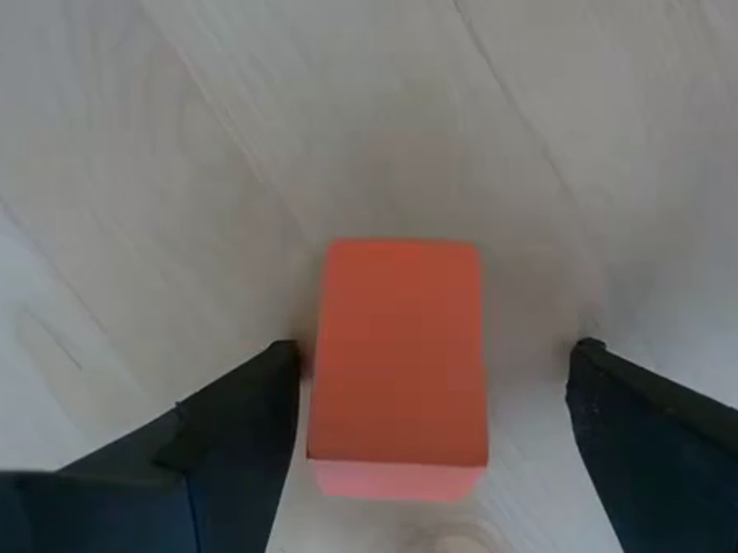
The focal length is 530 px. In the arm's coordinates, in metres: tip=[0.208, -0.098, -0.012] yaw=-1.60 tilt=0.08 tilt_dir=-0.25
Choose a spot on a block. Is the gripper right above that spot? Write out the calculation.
Block: pixel (399, 428)
Where the gripper would land: (422, 363)
Gap right in the image ~ -0.006 m
Gap up in the image ~ 0.002 m
Image right, in the arm's axes = (cos(yaw), sin(yaw)) = (cos(-1.60), sin(-1.60)) = (-0.029, -1.000)
Image up, in the arm's axes = (-sin(yaw), cos(yaw)) = (1.000, -0.029)
Move = gap right * image right + gap up * image up = -0.006 * (-0.029, -1.000) + 0.002 * (1.000, -0.029) = (0.002, 0.006) m
Goal = tip + move = (0.208, -0.098) + (0.002, 0.006) = (0.210, -0.092) m
Distance to move = sqrt(0.002**2 + 0.006**2) = 0.006 m
Lined up (within 0.02 m)? 0.006 < 0.02, so yes
